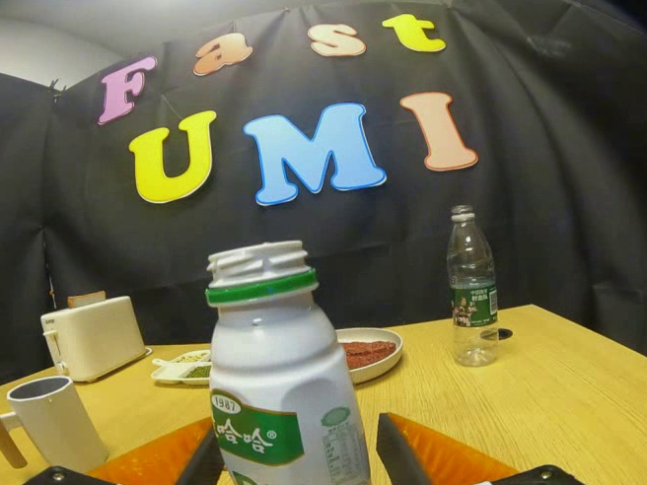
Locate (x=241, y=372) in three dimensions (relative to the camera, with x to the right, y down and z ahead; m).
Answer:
(-0.026, 0.047, 0.093)

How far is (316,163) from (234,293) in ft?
2.88

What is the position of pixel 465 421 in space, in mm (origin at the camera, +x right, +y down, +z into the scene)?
(144, 193, 248)

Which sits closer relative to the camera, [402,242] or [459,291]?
[459,291]

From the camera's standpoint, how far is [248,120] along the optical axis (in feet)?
3.20

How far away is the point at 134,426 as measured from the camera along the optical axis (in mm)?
292

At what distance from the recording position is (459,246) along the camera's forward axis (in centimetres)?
40.9

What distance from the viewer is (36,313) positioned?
90.0 centimetres

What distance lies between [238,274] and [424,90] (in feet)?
3.52

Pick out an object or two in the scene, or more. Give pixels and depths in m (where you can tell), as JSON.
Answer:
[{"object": "small dark disc", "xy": [502, 333]}, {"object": "white cup", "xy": [61, 419], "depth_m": 0.168}, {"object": "wooden table", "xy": [583, 408]}, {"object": "white juice bottle", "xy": [288, 399], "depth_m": 0.089}, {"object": "clear water bottle", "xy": [472, 291]}, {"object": "white toaster", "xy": [95, 335], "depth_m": 0.548}]

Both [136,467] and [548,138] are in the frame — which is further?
[548,138]

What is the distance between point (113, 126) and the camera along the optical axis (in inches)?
41.90

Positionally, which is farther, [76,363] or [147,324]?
[147,324]

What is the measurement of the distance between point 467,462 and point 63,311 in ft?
2.64

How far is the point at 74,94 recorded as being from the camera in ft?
3.69

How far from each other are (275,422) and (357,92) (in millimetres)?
1071

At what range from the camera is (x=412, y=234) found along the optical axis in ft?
2.89

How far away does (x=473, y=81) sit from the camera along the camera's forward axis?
876 millimetres
